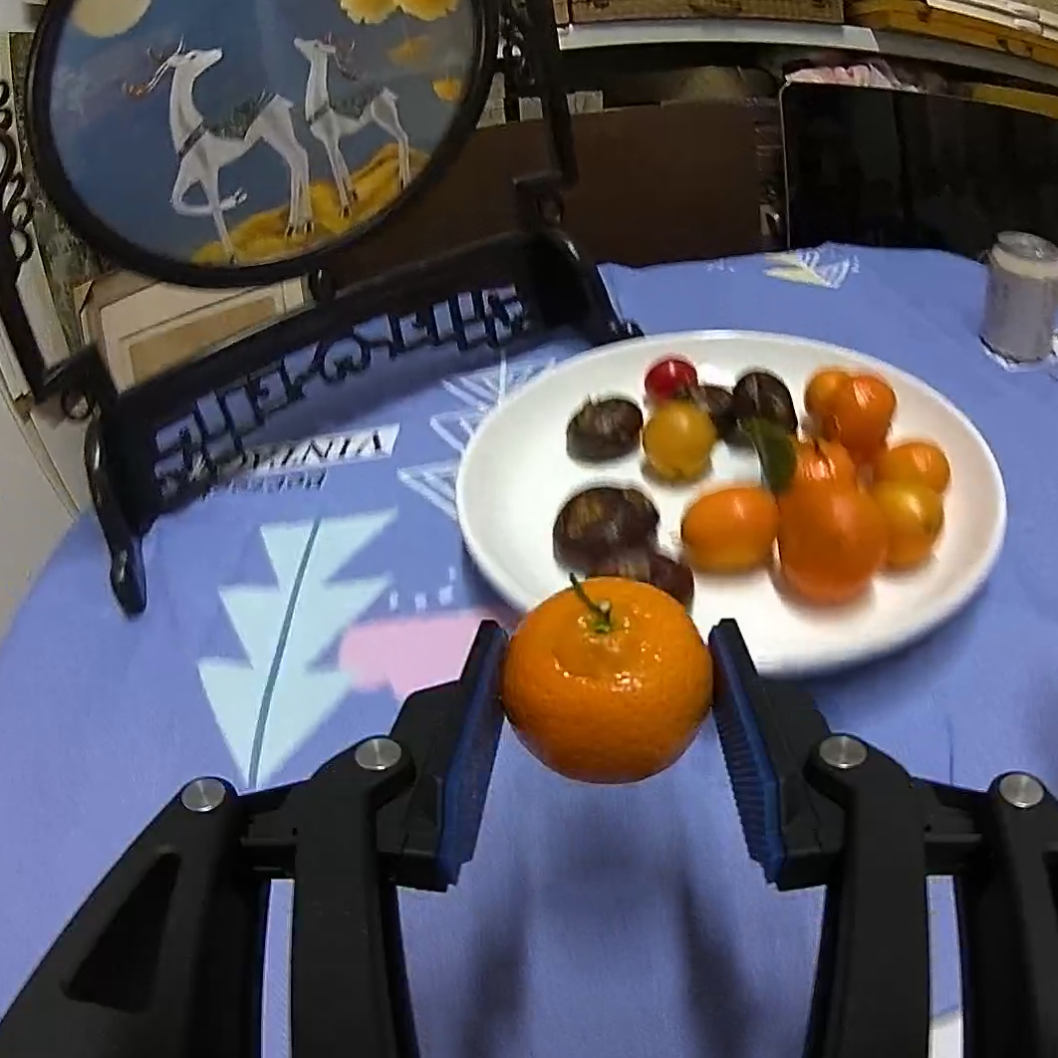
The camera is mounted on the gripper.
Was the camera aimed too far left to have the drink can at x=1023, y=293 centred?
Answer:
yes
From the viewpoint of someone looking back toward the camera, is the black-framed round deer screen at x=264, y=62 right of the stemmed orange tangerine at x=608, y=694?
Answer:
yes
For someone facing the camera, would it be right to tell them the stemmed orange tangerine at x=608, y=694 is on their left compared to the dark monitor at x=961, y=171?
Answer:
no
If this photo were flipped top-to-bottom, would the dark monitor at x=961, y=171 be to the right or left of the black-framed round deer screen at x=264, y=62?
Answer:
right
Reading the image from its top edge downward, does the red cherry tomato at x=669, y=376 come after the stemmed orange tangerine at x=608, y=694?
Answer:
no
